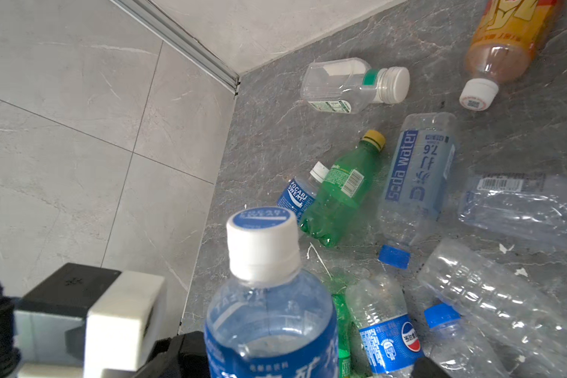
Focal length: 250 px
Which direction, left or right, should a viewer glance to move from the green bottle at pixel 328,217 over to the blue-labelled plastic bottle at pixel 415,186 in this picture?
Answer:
right
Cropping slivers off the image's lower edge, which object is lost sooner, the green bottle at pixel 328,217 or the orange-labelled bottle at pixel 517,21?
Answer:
the green bottle
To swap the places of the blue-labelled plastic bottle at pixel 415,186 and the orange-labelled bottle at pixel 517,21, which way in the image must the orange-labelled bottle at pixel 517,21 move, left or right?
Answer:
left
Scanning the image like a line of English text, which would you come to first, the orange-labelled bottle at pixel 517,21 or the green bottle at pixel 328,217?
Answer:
the green bottle
